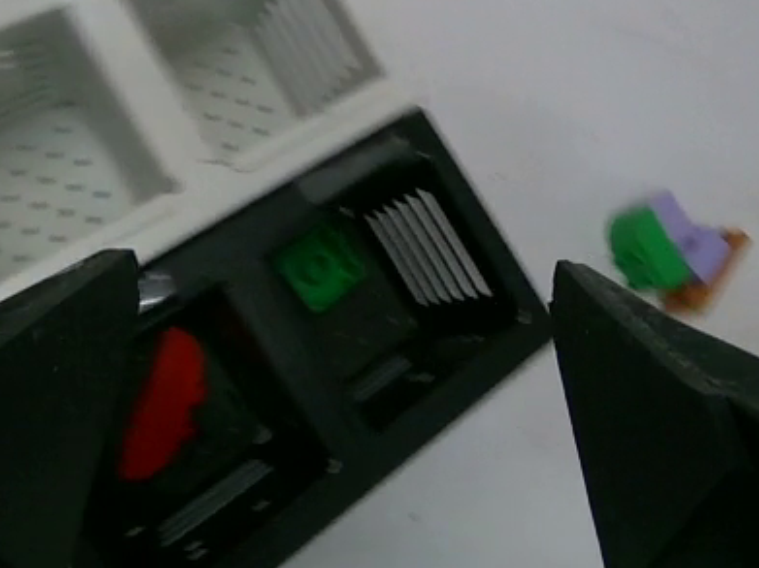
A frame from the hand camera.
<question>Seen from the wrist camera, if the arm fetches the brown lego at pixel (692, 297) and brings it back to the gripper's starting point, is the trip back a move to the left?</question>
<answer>Yes.</answer>
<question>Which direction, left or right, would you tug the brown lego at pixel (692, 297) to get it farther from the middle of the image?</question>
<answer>Right.</answer>
